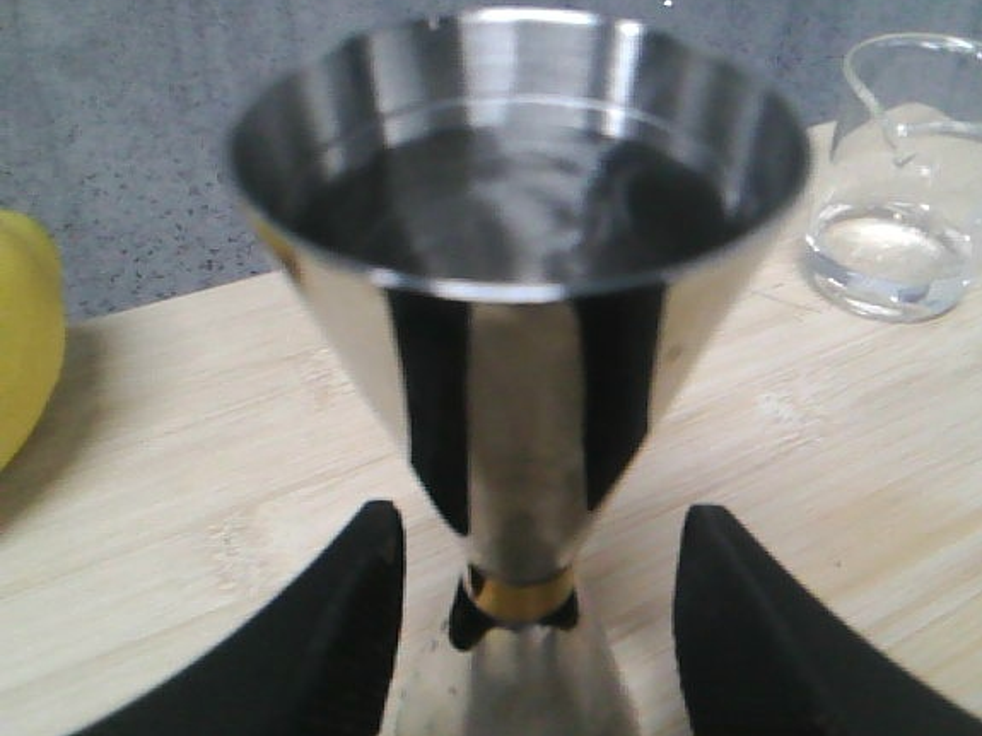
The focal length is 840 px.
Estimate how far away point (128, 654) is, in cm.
15.2
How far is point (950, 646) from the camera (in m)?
0.156
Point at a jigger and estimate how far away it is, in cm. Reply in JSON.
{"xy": [518, 205], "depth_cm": 8.4}
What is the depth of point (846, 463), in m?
0.188
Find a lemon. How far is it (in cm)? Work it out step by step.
Pixel: (31, 304)
Edges: (32, 219), (32, 429)
Span in the image = 429 − 219 = 210 px
True span ≈ 4.2 cm
Distance = focal length × true span ÷ span in the image = 840 × 4.2 ÷ 210 = 16.8 cm
